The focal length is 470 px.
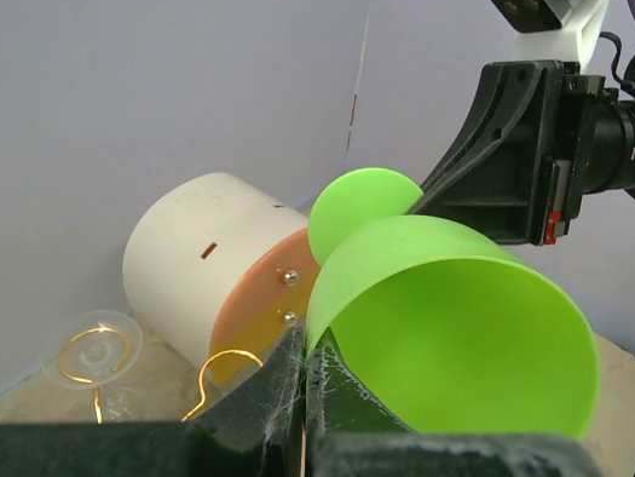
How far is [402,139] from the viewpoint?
3.123ft

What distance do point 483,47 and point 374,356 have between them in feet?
2.38

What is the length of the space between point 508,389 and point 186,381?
58.9 cm

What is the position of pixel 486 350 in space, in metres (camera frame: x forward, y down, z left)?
(0.167, 0.041, -0.062)

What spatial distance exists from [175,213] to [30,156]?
164 millimetres

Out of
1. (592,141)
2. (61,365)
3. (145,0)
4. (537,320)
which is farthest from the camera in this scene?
(145,0)

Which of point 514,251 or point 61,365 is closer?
point 61,365

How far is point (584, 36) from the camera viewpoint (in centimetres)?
25.7

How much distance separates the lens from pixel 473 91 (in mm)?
807

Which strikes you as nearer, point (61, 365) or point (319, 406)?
point (319, 406)

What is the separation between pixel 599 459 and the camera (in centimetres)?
63.4

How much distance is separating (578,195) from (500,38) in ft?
1.89

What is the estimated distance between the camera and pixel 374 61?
916mm

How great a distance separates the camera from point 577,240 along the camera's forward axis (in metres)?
0.80

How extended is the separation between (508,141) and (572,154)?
0.04 metres

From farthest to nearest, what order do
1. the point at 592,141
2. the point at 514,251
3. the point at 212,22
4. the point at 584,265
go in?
the point at 514,251 → the point at 584,265 → the point at 212,22 → the point at 592,141

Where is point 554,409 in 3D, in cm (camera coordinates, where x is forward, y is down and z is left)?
(14.0, 5.3, -7.3)

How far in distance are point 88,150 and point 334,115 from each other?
0.51m

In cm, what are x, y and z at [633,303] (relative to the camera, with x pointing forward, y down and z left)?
(77.5, 11.1, -54.2)

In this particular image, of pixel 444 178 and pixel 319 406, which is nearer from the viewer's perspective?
pixel 319 406

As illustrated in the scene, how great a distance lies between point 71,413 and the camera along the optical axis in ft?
2.03

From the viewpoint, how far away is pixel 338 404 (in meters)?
0.08

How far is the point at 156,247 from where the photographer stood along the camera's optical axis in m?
0.55
